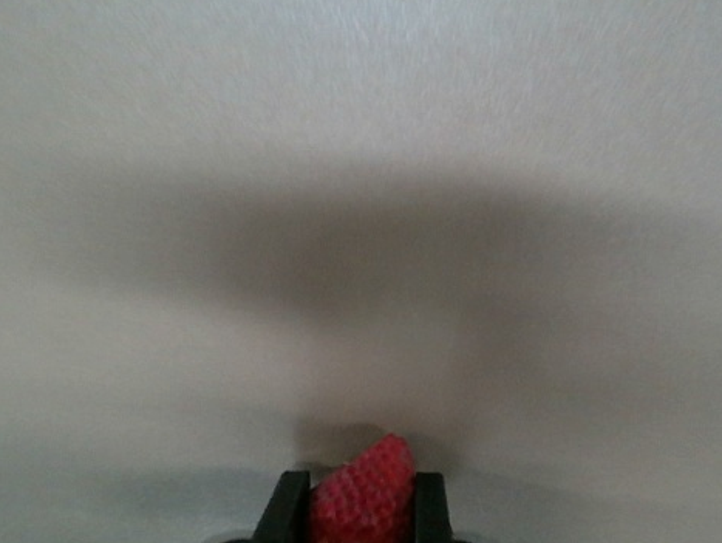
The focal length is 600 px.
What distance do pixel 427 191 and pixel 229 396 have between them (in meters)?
0.071

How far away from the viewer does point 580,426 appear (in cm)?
14.9

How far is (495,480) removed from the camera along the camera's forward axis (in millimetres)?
154

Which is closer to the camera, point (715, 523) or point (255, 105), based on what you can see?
point (255, 105)

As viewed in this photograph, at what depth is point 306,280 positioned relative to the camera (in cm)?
14.2

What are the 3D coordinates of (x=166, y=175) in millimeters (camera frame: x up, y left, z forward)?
(21, 43, 137)

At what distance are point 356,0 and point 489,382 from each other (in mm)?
92

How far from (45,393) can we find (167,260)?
49mm

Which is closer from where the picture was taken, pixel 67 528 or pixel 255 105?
pixel 255 105

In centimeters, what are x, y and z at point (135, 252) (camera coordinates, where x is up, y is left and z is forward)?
(0.4, 5.2, 14.2)

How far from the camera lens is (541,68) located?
0.414ft

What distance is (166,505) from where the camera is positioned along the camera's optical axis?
0.161 metres

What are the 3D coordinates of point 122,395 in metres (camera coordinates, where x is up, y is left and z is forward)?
(-0.031, 0.059, 0.153)

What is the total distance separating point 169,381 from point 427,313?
6.6 cm

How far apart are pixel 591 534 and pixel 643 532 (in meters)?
0.014

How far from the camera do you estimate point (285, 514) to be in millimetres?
137

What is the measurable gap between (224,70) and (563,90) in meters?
0.073

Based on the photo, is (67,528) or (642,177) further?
(67,528)

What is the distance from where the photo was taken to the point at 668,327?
140mm

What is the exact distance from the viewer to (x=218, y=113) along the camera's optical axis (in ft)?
0.435

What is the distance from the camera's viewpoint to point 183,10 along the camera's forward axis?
12.7cm
